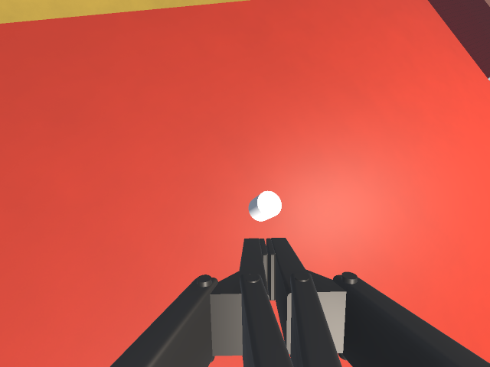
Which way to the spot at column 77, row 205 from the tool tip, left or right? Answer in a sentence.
To line up with the spot at column 77, row 205, the gripper must shift left.
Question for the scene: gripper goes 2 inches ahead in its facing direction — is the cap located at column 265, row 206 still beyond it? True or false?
true
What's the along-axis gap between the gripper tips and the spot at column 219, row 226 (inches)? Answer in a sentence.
For the fingertips to be even with the spot at column 219, row 226, the arm must advance 3.5 inches.
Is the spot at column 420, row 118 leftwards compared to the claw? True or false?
false
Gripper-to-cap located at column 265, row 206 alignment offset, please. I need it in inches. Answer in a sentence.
The sideways and vertical offset from the gripper's axis to the cap located at column 265, row 206 is 0.3 inches to the right and 0.2 inches up.
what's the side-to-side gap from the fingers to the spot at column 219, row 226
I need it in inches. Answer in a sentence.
The side offset from the fingertips to the spot at column 219, row 226 works out to 1.2 inches to the left.
